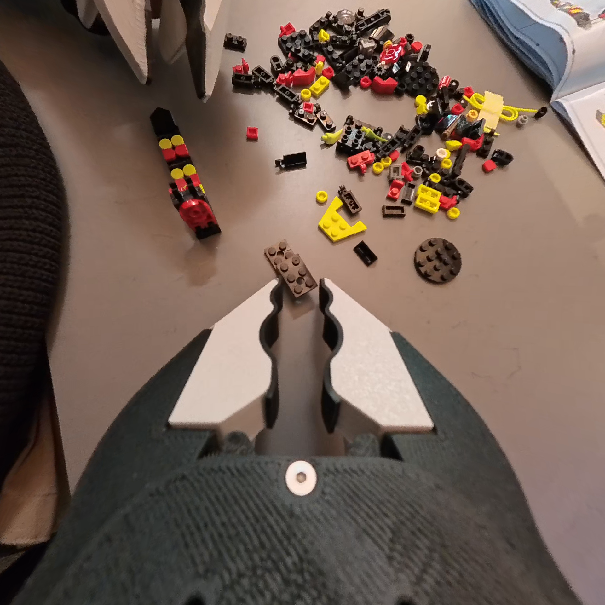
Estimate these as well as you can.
### Estimate, in the real 3D scene, the distance from the surface at (x=267, y=63) to the table seen at (x=131, y=294).
Best guess: 8.1 in.

### i need the depth for the table seen at (x=131, y=294)
I'd say 6.3 in.

### Please tell me whether the skewed dark plates seen at (x=290, y=267) or the surface at (x=302, y=36) is farther from the camera.
Farther: the surface at (x=302, y=36)

### What's the camera's distance to the surface at (x=89, y=211)?
I'd say 6.6 in.

### Depth of the surface at (x=280, y=482) from the viewer?
That's 1.9 in.

### Work out how far the surface at (x=267, y=63) is from the camera's viewpoint.
7.9 in.

### How much distance separates the camera from the surface at (x=553, y=164)?
About 7.8 in from the camera.

### What depth would a depth sensor at the camera report for the surface at (x=600, y=191)?
About 7.7 in.

